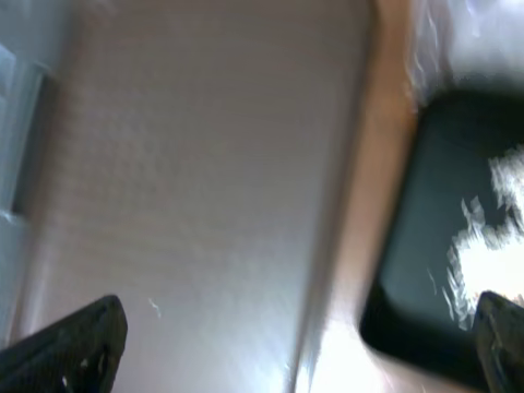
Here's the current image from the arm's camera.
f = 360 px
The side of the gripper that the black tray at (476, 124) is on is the right.
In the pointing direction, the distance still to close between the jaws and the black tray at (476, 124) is 18 centimeters.
